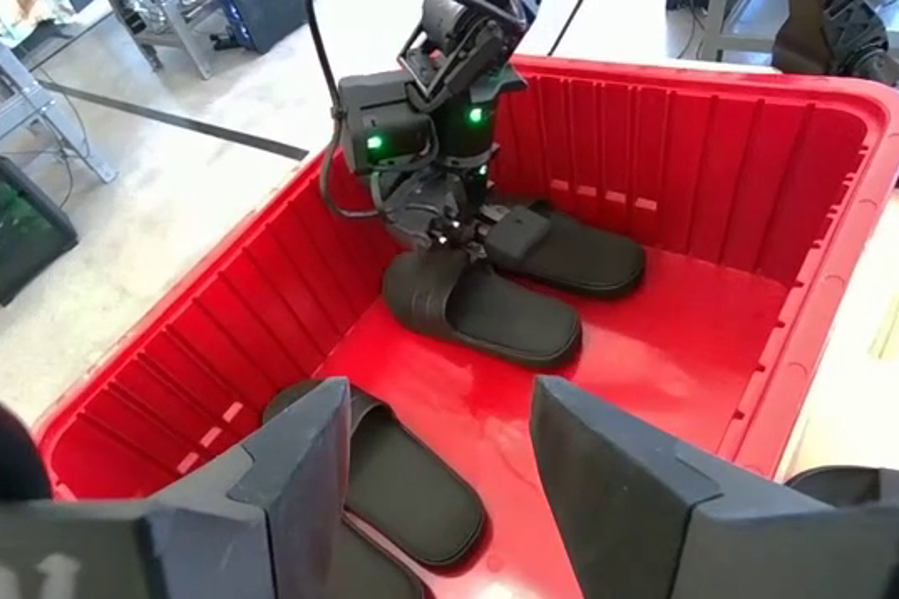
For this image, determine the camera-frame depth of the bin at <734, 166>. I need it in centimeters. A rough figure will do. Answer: 46 cm.
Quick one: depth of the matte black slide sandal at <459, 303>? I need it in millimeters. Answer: 590 mm.
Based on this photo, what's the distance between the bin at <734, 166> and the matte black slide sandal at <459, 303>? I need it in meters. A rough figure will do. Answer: 0.28 m.
